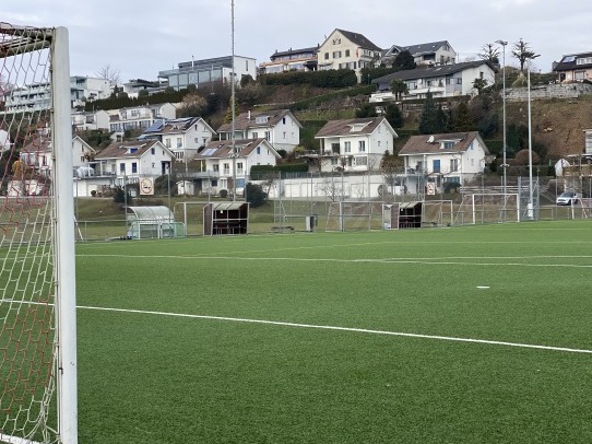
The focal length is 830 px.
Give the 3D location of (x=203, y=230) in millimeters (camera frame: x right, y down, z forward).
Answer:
(-3778, 336, 33864)

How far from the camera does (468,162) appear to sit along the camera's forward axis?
76510 mm

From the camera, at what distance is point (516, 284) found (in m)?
11.1

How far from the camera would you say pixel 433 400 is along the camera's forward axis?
194 inches

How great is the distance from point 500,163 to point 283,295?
66.7 metres

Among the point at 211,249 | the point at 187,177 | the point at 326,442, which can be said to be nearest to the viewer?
the point at 326,442

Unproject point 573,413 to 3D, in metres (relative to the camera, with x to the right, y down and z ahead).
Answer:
(1.54, 1.06, 4.57)

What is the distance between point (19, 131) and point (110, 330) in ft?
11.0

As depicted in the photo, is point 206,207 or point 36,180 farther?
point 206,207

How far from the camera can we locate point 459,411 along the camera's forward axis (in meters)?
4.67

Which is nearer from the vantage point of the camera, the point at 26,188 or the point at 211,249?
the point at 26,188

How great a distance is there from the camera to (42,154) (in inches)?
180

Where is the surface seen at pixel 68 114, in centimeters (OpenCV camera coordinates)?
(-116, -55, 421)

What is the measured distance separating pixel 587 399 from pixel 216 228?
29211mm

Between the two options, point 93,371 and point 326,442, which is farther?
point 93,371

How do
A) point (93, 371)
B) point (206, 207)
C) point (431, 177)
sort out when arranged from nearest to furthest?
point (93, 371) → point (206, 207) → point (431, 177)

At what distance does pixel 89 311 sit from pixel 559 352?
17.7ft

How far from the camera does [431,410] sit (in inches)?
185

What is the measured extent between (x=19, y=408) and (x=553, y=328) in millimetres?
4702

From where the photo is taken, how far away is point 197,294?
1089 cm

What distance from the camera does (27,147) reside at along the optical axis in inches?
189

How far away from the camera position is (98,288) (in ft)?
39.6

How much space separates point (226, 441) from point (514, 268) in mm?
10200
